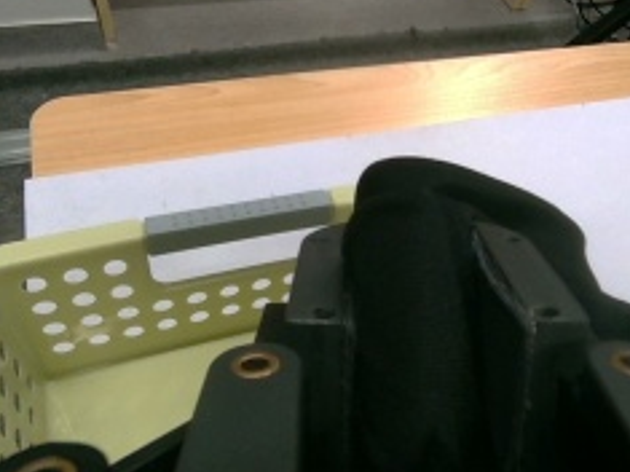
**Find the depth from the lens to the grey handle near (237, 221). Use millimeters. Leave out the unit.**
242

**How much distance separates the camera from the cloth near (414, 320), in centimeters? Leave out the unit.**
9.1

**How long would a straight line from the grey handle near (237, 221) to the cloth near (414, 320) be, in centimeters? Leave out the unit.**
15.9

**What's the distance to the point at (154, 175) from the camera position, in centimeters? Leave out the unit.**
36.0

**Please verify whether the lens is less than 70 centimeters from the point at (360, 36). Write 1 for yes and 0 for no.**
0

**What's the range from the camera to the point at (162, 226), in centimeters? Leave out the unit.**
23.6

